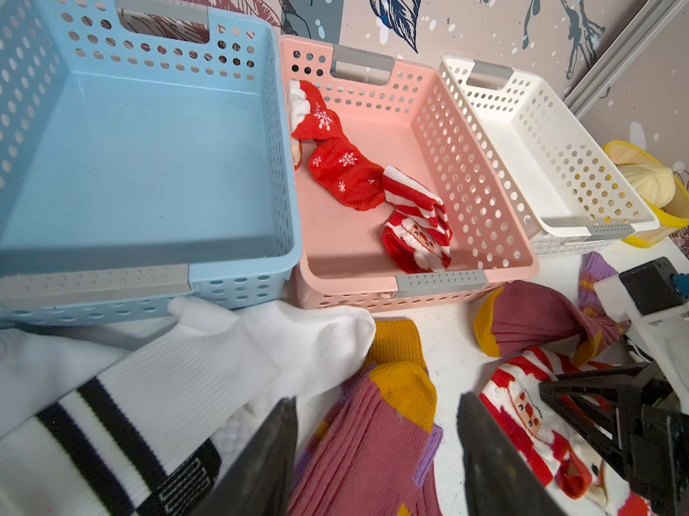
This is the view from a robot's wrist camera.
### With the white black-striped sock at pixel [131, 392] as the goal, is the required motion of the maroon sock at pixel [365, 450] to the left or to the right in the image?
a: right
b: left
b

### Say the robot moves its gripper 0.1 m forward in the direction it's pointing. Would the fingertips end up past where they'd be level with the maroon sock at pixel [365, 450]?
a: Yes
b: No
a

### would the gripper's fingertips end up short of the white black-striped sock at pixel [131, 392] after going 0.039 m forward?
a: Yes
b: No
a

